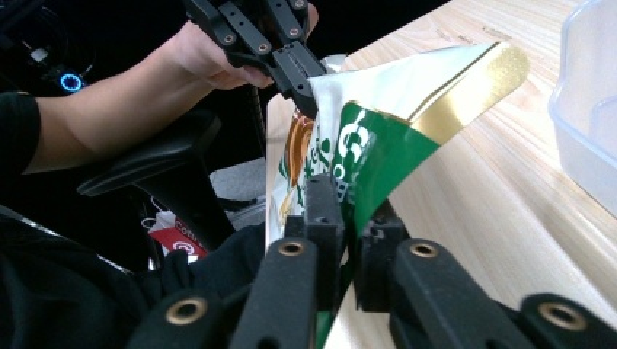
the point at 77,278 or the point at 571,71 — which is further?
the point at 77,278

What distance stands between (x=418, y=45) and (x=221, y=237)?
39.2cm

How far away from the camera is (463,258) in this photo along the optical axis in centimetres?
18.9

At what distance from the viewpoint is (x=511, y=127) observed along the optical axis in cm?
23.9

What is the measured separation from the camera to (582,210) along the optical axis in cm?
17.7

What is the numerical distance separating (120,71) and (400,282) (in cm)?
131.1

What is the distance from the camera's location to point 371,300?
80mm

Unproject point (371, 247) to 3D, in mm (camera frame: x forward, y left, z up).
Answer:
(78, -16, -18)

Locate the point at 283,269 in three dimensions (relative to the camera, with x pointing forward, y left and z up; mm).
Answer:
(64, 5, -19)

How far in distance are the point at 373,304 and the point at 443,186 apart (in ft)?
0.57

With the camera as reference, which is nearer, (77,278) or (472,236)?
(472,236)

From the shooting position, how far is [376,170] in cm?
8.3

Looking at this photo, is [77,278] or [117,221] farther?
[117,221]

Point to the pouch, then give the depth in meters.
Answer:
(379, 137), 0.083 meters

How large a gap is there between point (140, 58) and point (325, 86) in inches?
46.01

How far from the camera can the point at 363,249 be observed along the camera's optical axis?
79 millimetres

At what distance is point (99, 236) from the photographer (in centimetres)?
122.3

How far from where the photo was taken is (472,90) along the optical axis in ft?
0.23
